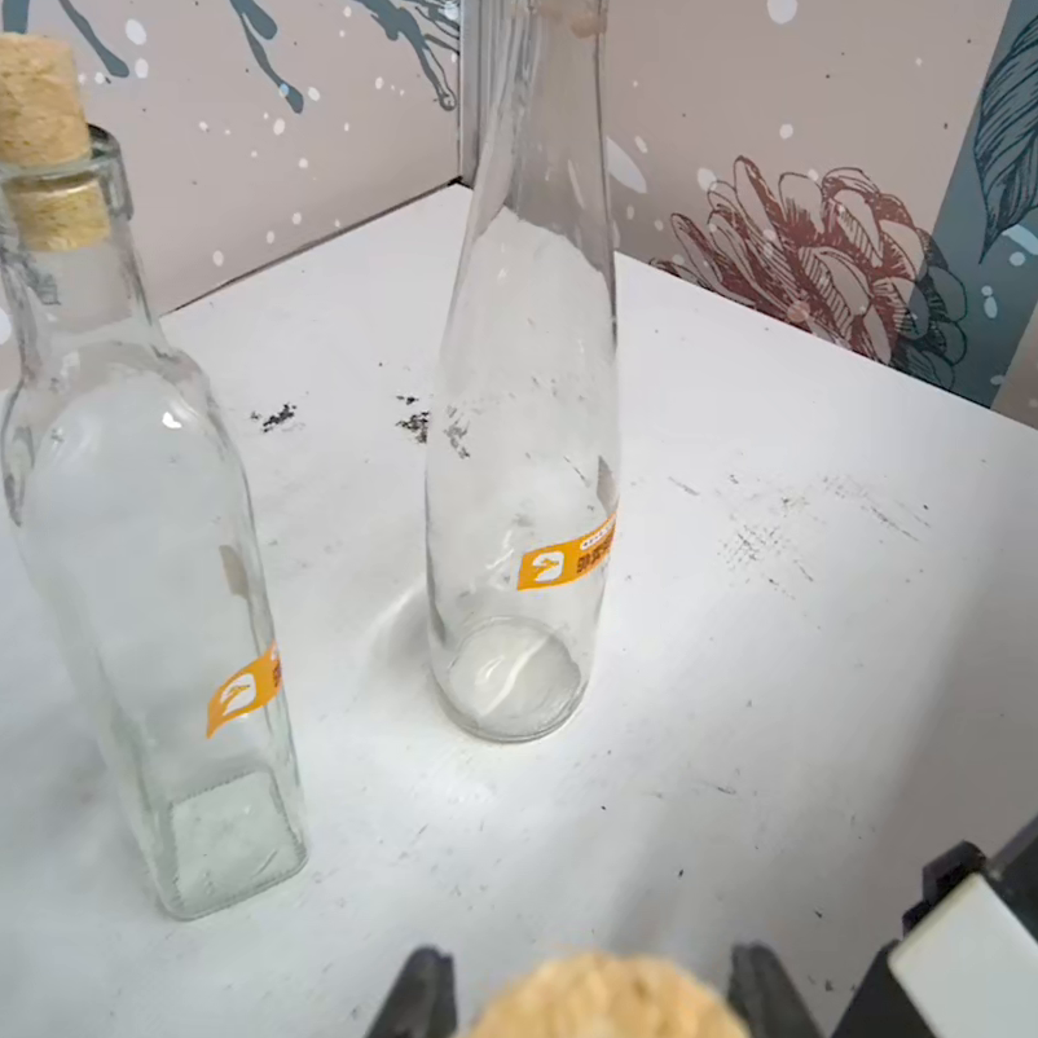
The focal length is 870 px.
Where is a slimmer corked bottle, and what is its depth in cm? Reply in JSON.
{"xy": [122, 460], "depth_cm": 20.7}
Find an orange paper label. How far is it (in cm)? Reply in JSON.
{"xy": [562, 562], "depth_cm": 32.0}
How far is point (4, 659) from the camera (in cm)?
39.4
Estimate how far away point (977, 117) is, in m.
0.595
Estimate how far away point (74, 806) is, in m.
0.348
